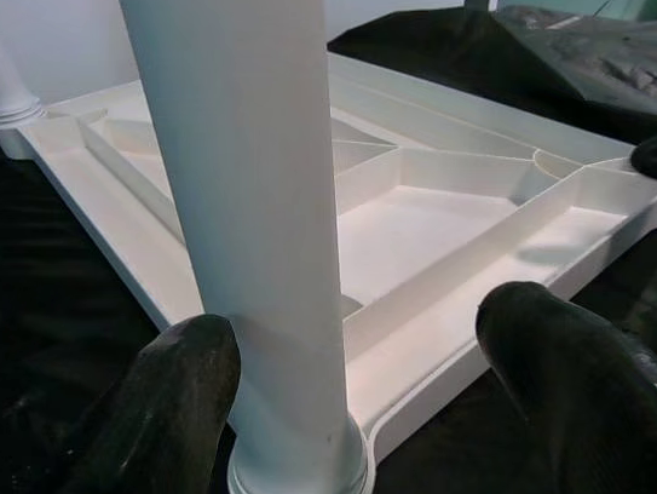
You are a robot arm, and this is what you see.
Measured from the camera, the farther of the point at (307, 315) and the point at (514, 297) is the point at (307, 315).
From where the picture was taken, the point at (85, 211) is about 13.3 inches away.
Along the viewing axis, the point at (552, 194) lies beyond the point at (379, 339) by 2.9 inches.
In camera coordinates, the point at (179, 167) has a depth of 3.9 inches.
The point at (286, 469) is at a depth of 6.0 inches.
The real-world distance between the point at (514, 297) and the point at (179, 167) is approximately 2.8 inches.
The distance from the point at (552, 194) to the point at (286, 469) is 9.1 inches.
